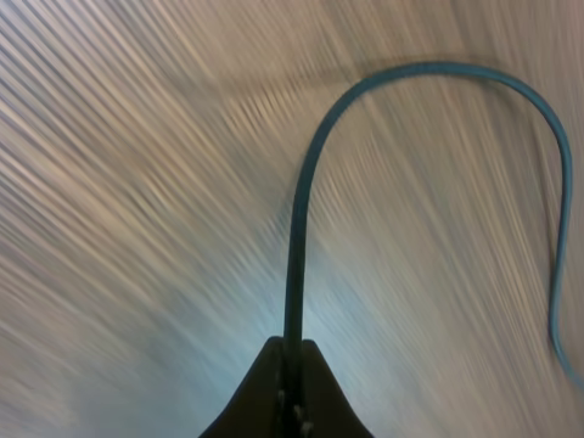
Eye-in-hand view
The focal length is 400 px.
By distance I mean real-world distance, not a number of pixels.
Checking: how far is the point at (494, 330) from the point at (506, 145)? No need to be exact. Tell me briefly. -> 0.11 meters
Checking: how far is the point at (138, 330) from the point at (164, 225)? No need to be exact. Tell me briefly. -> 0.04 meters
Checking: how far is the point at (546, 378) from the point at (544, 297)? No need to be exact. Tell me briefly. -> 0.07 meters
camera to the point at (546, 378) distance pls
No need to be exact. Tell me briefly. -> Roughly 0.26 meters.
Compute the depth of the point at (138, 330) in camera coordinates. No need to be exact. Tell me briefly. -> It's about 0.14 meters away.
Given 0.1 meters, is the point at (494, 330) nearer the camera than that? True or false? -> False.
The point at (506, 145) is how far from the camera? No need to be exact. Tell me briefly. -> Looks like 0.18 meters.
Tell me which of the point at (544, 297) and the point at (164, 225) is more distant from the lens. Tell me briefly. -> Looks like the point at (544, 297).
